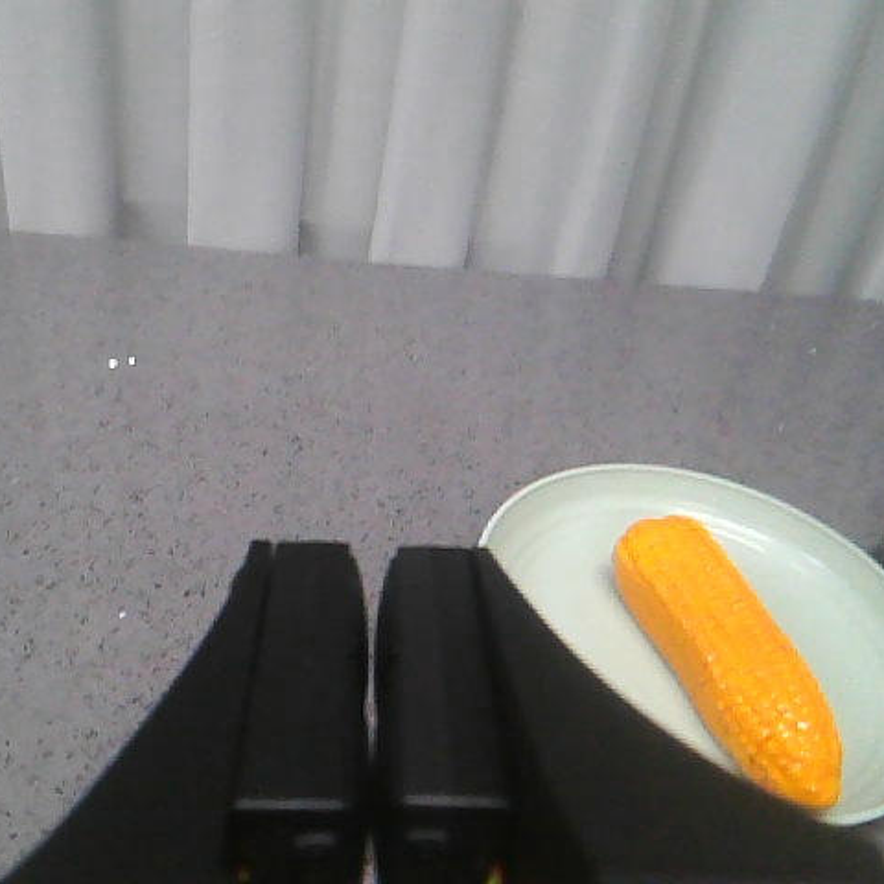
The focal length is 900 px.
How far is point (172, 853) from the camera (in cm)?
6.3
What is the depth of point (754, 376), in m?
0.610
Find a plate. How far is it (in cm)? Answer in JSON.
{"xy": [879, 662], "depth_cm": 39.3}
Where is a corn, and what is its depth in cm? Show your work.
Pixel: (756, 695)
Edge pixels: (641, 522), (830, 805)
Size in pixels = sqrt((830 - 641)^2 + (805 - 522)^2) = 340 px
Real size: about 12.8 cm
Depth = focal length * real size / size in pixels = 900 * 12.8 / 340 = 33.9 cm
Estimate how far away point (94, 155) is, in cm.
67.2
